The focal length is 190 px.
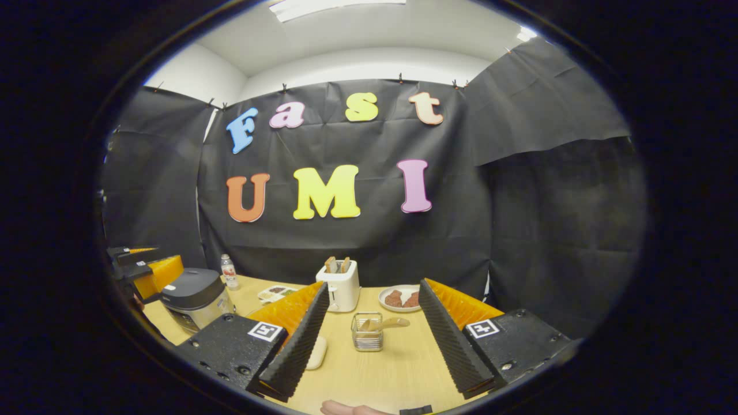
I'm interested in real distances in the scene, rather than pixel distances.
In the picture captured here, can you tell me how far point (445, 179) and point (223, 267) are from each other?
1150 millimetres

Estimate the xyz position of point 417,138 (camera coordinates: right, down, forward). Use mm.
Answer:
(258, -437, 868)

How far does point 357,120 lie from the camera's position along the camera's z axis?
880 millimetres

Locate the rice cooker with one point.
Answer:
[193,297]

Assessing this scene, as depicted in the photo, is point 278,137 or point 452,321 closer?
point 452,321

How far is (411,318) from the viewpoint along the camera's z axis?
476mm

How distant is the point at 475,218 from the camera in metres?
0.831

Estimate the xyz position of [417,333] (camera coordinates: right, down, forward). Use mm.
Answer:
(137, 382, 390)

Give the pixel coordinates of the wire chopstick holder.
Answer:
(367, 336)

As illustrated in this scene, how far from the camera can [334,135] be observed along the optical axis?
0.885m

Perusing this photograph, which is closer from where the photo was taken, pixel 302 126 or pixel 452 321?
pixel 452 321

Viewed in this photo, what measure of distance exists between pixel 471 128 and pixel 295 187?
1.014 metres

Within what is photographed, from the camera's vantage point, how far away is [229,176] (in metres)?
0.846

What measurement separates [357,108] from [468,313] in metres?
1.084

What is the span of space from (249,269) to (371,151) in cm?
100.0

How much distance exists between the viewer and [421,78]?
865mm

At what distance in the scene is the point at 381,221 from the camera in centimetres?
86.7

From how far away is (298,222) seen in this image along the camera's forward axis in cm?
88.2
